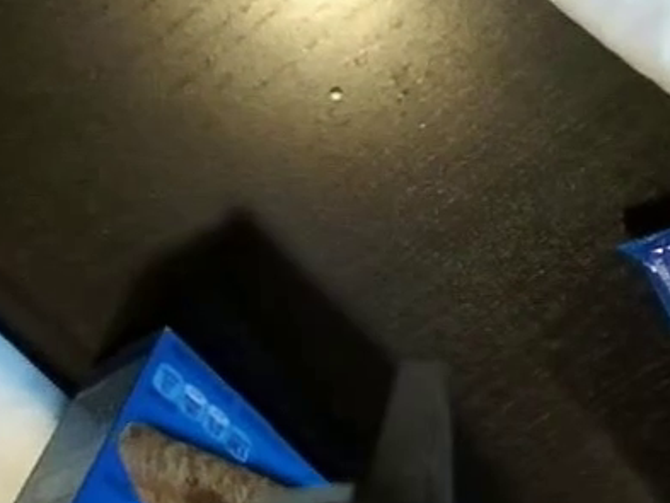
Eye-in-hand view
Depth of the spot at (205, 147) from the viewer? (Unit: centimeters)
40.9
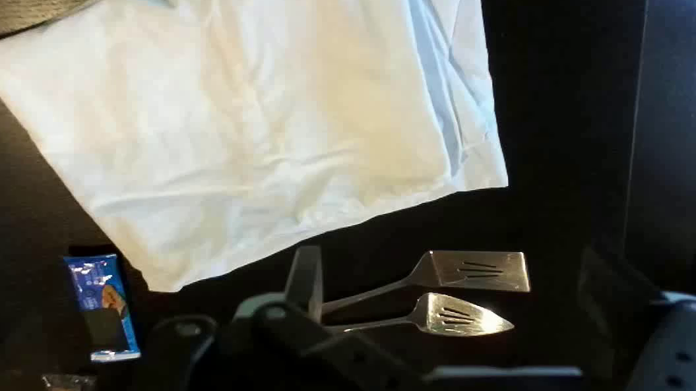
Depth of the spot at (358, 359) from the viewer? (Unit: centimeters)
9.1
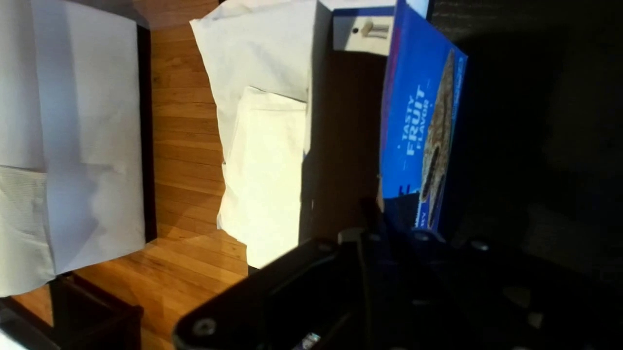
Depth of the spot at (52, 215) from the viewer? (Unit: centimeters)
133.9
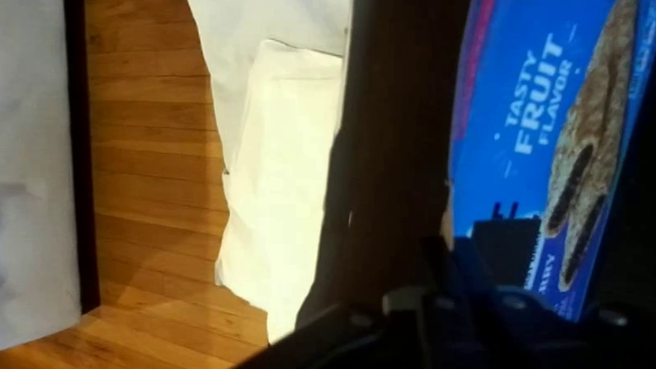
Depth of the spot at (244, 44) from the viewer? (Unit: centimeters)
37.8
